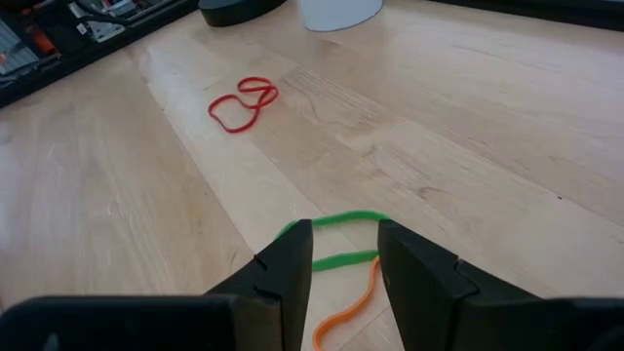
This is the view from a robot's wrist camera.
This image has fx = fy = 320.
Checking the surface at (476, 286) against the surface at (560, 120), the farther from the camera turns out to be the surface at (560, 120).
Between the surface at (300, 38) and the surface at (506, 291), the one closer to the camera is the surface at (506, 291).
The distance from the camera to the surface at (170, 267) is 19.6 centimeters.
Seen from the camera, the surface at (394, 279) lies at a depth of 8.9 centimeters.
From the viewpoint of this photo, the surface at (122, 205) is 25.1 centimeters away.
